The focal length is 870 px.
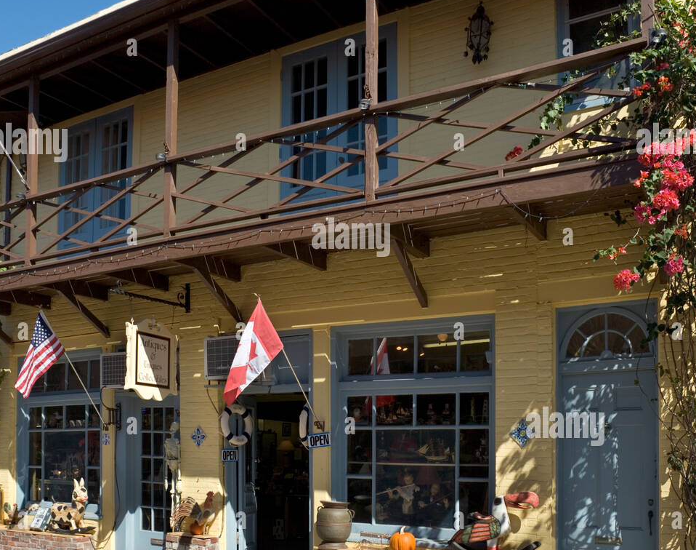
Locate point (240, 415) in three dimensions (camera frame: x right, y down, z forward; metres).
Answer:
(-1.27, 1.66, 10.32)

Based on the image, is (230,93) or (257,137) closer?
(257,137)

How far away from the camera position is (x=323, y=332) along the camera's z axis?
9582 millimetres

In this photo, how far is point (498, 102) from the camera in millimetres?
8956

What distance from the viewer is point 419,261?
898 centimetres

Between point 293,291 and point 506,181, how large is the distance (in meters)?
3.23

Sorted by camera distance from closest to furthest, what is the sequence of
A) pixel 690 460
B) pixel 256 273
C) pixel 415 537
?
pixel 690 460 → pixel 415 537 → pixel 256 273

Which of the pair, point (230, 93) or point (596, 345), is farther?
point (230, 93)

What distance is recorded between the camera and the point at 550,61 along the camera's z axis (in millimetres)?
7701

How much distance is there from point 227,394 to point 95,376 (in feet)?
14.0

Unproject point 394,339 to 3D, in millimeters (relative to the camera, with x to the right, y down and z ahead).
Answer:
(490, 682, 9236)

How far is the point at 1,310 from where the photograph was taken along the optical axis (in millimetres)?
12816

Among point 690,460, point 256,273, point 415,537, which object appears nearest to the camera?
point 690,460

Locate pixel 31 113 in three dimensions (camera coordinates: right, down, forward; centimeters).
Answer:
(-402, -204, 1106)

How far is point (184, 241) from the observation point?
9395mm

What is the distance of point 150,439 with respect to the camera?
37.0 ft

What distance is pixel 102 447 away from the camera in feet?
37.8

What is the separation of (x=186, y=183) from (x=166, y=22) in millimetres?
2183

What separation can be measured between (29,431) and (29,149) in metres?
4.15

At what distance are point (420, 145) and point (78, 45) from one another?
14.5 ft

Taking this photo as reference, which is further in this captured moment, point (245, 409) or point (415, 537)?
point (245, 409)

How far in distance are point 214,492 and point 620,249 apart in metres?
5.72

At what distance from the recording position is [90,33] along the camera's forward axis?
10.3m
